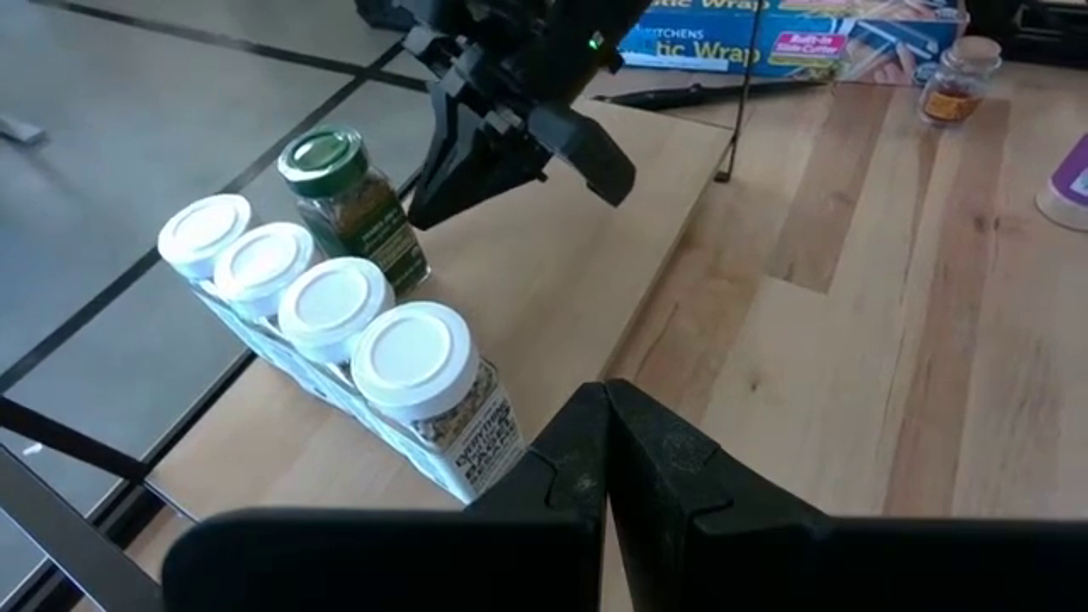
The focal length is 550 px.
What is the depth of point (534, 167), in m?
0.303
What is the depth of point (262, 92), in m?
2.230
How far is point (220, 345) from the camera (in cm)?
144.3
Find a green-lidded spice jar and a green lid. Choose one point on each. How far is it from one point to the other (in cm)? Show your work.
Green-lidded spice jar: pixel (349, 204), depth ≈ 29.3 cm
Green lid: pixel (323, 164), depth ≈ 27.7 cm
Gap in the image plane ≈ 1.9 cm
Depth gap = 29.3 − 27.7 = 1.6 cm
Distance = √(gap in the image plane² + depth gap²) = √(1.9² + 1.6²) = 2.5 cm
